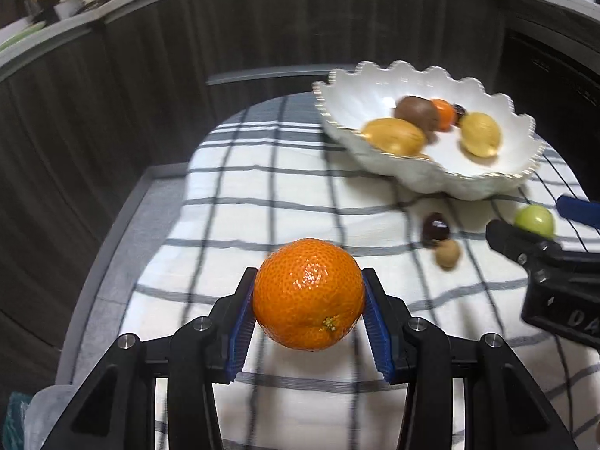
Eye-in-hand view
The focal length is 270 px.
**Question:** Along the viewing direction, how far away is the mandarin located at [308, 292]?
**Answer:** 8.4 centimetres

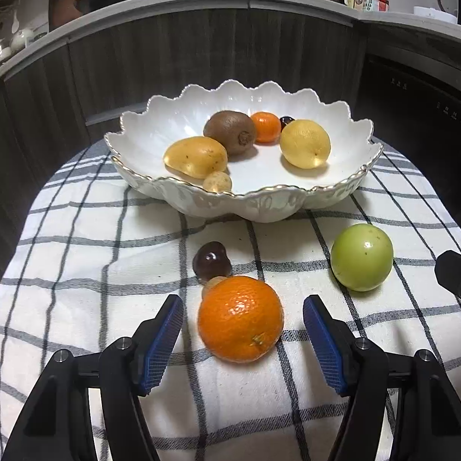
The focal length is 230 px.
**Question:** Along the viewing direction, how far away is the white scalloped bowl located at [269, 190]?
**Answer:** 12.4 centimetres

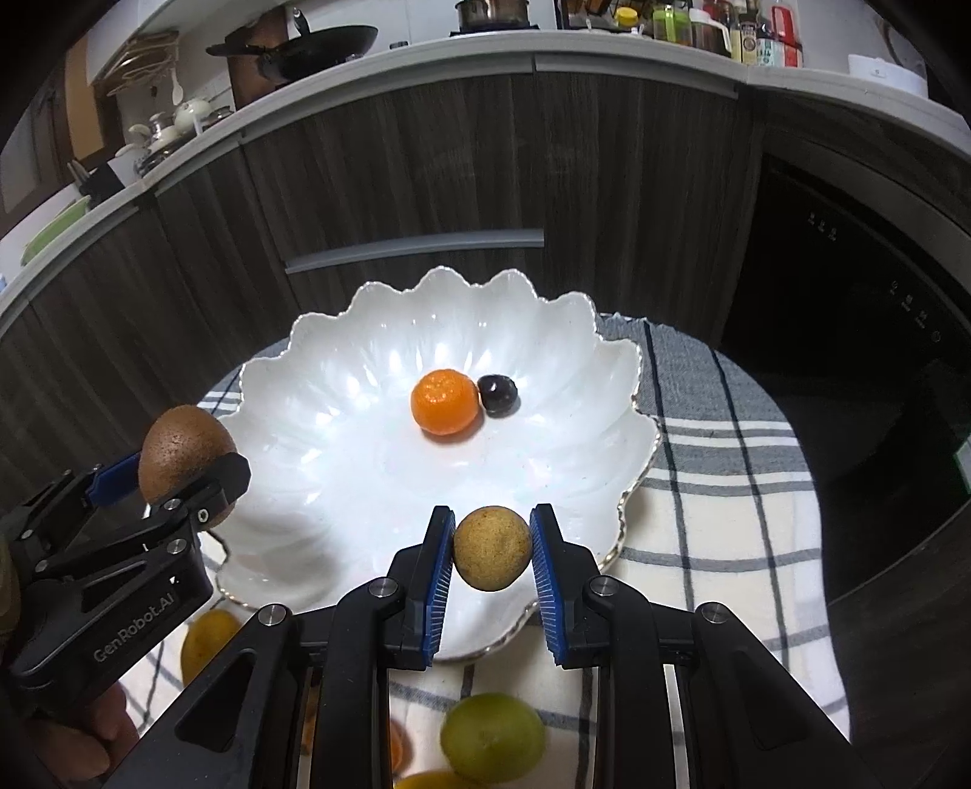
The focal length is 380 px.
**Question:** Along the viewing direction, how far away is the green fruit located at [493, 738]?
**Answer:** 11.0 centimetres

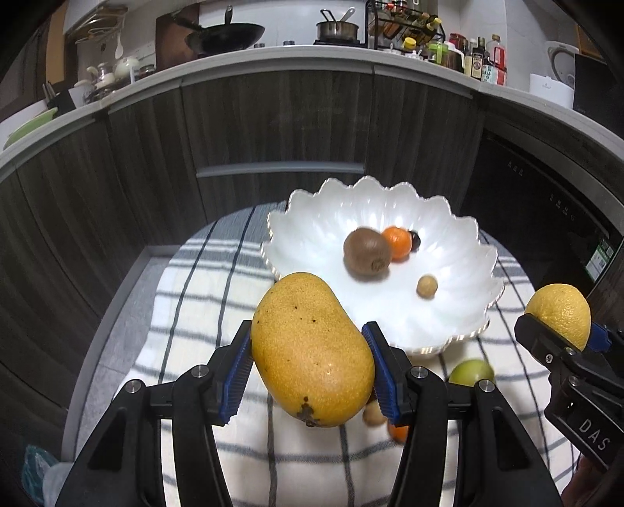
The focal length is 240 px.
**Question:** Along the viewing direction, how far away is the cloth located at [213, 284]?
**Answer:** 28.8 centimetres

